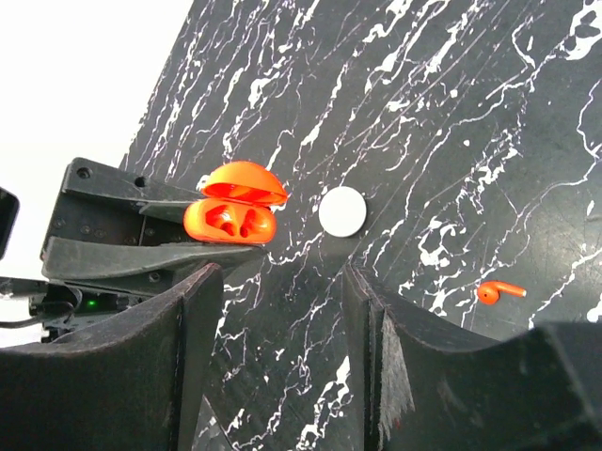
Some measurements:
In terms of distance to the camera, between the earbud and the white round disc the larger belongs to the white round disc.
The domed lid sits 181 mm from the camera.
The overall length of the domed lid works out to 40 mm.
